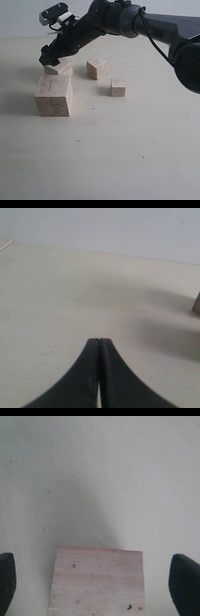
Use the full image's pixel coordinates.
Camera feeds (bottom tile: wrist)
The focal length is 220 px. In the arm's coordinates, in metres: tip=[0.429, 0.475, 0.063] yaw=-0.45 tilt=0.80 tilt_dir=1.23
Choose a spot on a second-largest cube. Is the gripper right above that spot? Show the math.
Second-largest cube: at (97, 584)
Where the gripper would land: (94, 573)
Offset right in the picture: about 0.002 m
Offset up in the picture: about -0.007 m
Picture right, in the arm's axes = (cos(yaw), sin(yaw)) = (cos(-0.45), sin(-0.45)) = (0.900, -0.435)
Picture up, in the arm's axes = (-sin(yaw), cos(yaw)) = (0.435, 0.900)
Move = offset right * picture right + offset up * picture up = 0.002 * (0.900, -0.435) + (-0.007) * (0.435, 0.900) = (-0.001, -0.007) m
Target = tip + move = (0.429, 0.475) + (-0.001, -0.007) = (0.428, 0.468) m
Length of the move = sqrt((-0.001)^2 + (-0.007)^2) = 0.007 m
Lined up (within 0.02 m)? 0.007 < 0.02, so yes
